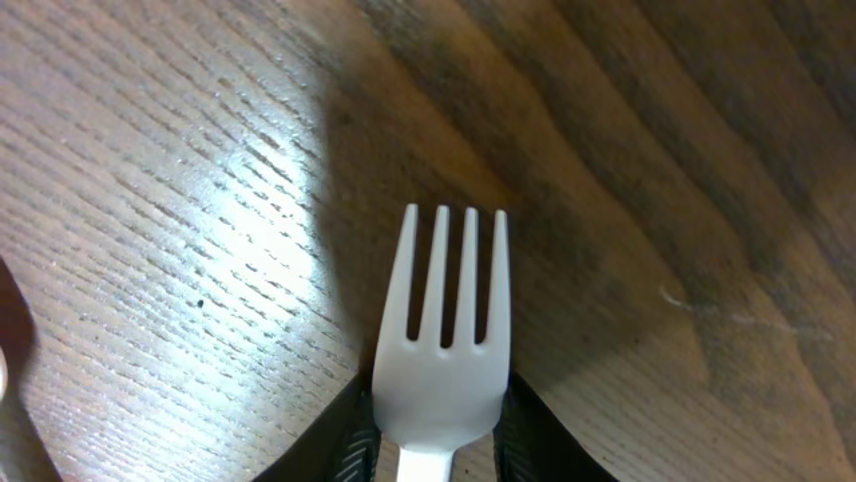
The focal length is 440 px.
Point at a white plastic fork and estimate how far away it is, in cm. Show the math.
Location: (438, 386)
Edges: (378, 341), (509, 348)
Apparent size = sqrt((509 - 378)^2 + (348 - 341)^2) = 131 px
Real size ≈ 2.6 cm
Depth = focal length * real size / apparent size = 440 * 2.6 / 131 = 8.7 cm
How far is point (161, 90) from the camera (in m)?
0.07
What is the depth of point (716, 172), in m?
0.07
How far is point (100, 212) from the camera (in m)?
0.08
